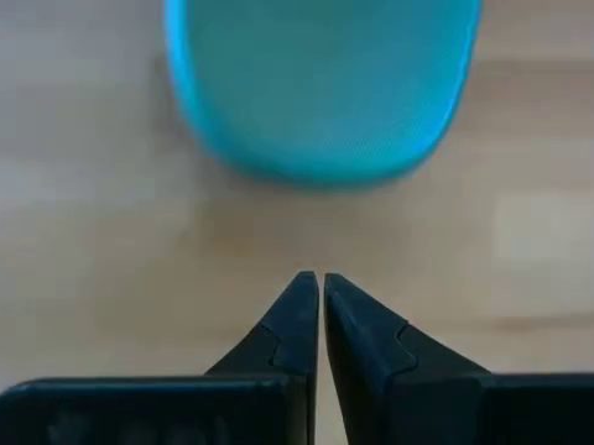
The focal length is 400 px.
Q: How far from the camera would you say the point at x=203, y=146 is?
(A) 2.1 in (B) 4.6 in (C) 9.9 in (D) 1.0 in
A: B
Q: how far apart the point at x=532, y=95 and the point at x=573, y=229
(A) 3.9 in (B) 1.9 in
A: B
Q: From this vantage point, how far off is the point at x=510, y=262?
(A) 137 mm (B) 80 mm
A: A
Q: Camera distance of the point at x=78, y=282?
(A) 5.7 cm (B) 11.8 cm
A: B
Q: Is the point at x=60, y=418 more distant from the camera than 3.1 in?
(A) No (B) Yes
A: A
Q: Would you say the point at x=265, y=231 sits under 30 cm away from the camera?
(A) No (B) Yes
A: B
